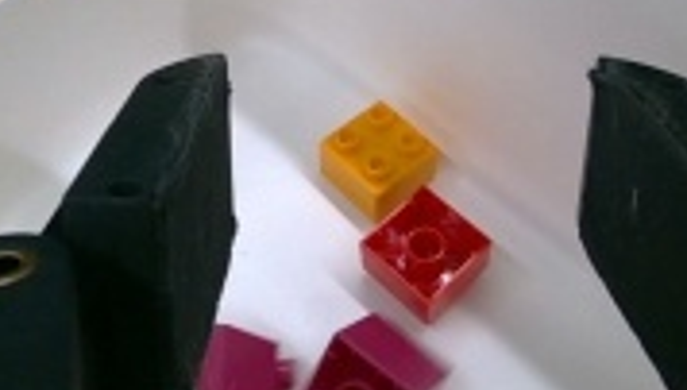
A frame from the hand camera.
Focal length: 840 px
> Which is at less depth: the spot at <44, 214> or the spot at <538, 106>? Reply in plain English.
The spot at <538, 106>, it seems.
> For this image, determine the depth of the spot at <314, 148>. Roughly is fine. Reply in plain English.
The depth is 13 inches.
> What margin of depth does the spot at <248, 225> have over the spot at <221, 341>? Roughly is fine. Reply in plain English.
Close to 2 inches.
